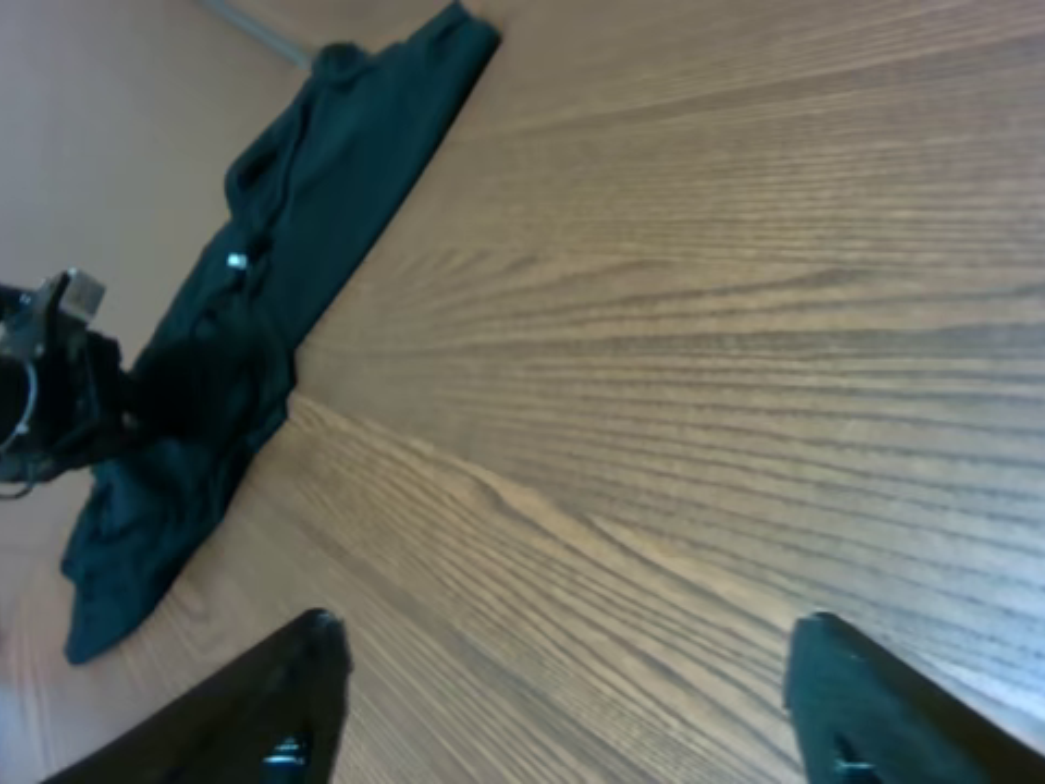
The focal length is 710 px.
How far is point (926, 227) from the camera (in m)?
0.247
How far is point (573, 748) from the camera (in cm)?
26.1
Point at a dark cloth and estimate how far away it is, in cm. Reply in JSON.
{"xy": [318, 184], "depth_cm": 59.1}
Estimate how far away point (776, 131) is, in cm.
31.1
